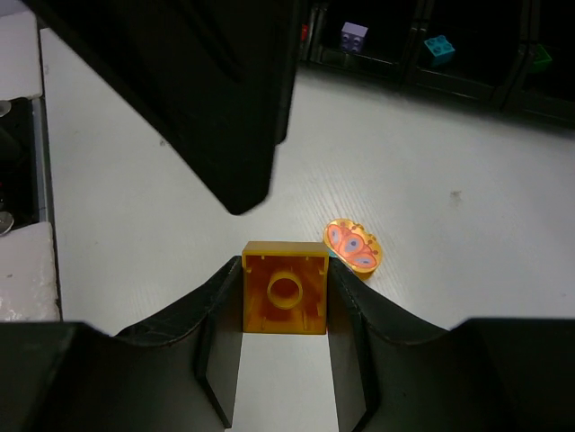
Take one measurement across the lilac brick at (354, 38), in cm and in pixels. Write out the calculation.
Actual size ≈ 3.1 cm
Opposite edges: (341, 35), (363, 41)
Size in pixels = √((363 − 341)² + (41 − 35)²) = 23 px
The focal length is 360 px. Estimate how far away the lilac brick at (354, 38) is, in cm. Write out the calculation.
Distance from the camera = focal length × actual size ÷ size in pixels = 360 × 3.1 ÷ 23 = 48.5 cm
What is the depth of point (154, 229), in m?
0.39
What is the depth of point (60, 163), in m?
0.43
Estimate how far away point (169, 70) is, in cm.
7.9
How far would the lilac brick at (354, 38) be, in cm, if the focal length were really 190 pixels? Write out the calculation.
Distance from the camera = focal length × actual size ÷ size in pixels = 190 × 3.1 ÷ 23 = 25.6 cm
